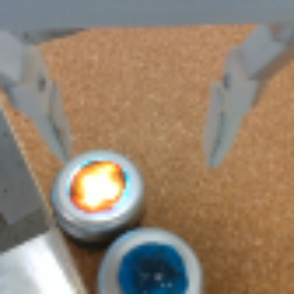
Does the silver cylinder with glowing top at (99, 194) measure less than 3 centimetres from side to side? No.
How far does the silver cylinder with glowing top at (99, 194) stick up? 4.3 centimetres.
